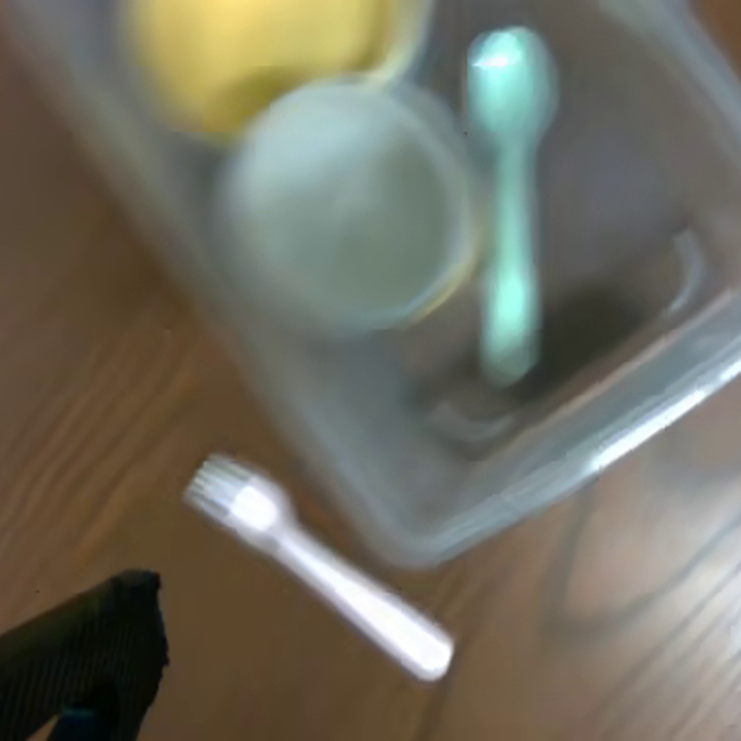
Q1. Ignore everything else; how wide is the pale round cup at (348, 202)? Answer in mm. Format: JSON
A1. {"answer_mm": 78}

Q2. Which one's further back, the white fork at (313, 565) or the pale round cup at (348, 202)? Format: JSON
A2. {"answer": "white fork"}

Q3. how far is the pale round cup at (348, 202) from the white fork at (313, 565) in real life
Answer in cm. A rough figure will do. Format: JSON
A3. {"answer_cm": 21}

